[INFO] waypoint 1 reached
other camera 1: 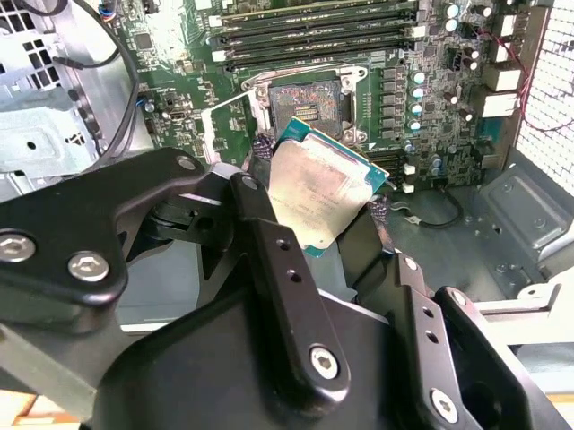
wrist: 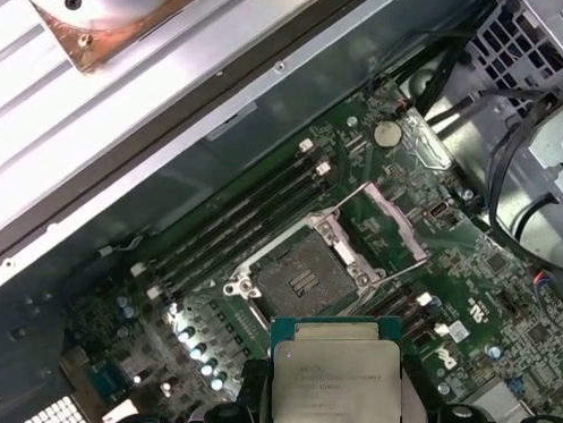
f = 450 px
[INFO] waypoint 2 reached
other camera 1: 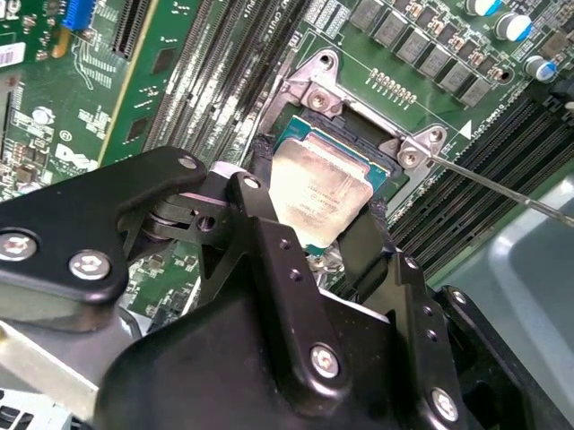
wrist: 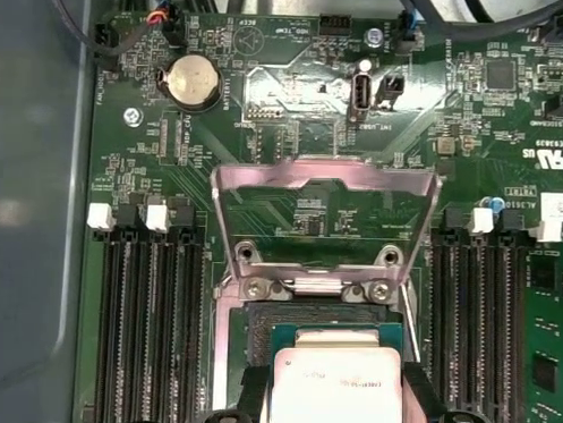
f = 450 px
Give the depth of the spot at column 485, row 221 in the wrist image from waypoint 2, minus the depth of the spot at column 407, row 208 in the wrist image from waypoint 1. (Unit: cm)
-17.2 cm.
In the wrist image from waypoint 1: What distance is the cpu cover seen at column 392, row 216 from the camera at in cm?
31.6 cm.
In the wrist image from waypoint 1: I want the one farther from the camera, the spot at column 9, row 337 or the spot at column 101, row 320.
The spot at column 101, row 320.
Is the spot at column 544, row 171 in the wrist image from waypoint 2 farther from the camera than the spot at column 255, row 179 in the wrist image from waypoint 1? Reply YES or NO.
NO.
